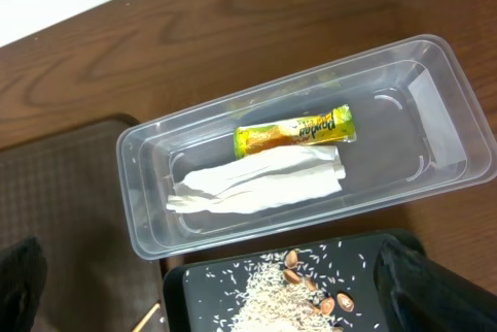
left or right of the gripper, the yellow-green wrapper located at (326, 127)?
Right.
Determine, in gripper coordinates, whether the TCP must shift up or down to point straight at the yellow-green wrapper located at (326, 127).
Down.
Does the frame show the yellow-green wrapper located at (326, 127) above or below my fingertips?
Above.
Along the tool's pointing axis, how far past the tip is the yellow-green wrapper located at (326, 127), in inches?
10.6in.
